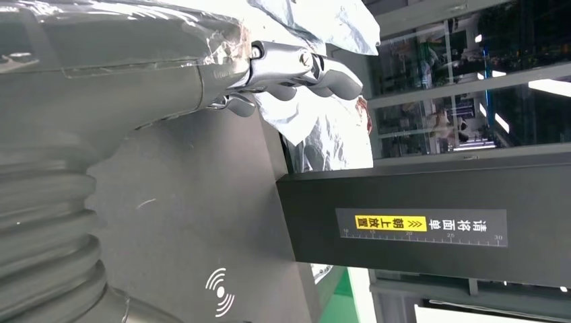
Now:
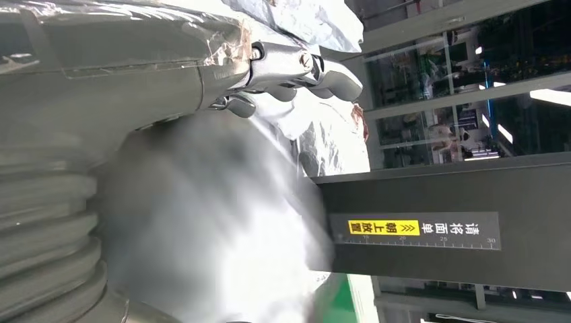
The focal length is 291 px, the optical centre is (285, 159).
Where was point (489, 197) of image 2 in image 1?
[498, 195]
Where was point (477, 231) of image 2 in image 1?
[484, 228]
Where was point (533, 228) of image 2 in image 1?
[540, 226]
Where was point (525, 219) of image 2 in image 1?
[532, 217]
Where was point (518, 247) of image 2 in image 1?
[524, 245]
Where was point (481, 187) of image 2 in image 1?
[489, 185]
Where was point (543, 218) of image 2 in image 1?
[551, 217]
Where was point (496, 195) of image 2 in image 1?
[505, 193]
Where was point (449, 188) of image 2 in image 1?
[458, 185]
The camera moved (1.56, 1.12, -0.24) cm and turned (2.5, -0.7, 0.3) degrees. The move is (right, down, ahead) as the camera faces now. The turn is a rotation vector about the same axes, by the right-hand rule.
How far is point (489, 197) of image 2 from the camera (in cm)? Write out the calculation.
In image 1: (498, 195)
Lens distortion: small
Without the rotation = (498, 195) rotated by (-2.5, 0.7, -0.3) degrees = (505, 207)
Shift in x = 505 − 489 = 16 px
Pixels from centre = 505 − 285 = 220 px
Depth = (focal length × move right − pixels from centre × move ahead) ÷ shift = (291 × 1.56 − 220 × (-0.24)) ÷ 16 = (453.96 − (-52.8)) ÷ 16 = 506.76 ÷ 16 = 31.7 cm
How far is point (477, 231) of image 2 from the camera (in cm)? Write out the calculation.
In image 1: (484, 228)
Lens distortion: small
Without the rotation = (484, 228) rotated by (-2.5, 0.7, -0.3) degrees = (492, 241)
Shift in x = 492 − 477 = 15 px
Pixels from centre = 492 − 285 = 207 px
Depth = (focal length × move right − pixels from centre × move ahead) ÷ shift = (291 × 1.56 − 207 × (-0.24)) ÷ 15 = (453.96 − (-49.68)) ÷ 15 = 503.64 ÷ 15 = 33.6 cm
